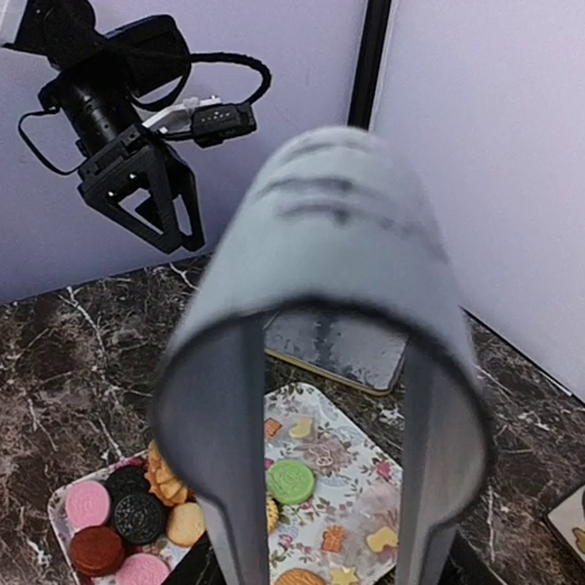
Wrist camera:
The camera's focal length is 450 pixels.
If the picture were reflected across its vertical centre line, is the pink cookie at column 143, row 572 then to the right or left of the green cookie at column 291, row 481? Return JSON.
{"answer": "right"}
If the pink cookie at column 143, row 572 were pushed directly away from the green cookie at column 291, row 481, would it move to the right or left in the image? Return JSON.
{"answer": "left"}
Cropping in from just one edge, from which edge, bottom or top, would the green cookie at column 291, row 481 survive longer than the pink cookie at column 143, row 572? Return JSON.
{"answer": "bottom"}
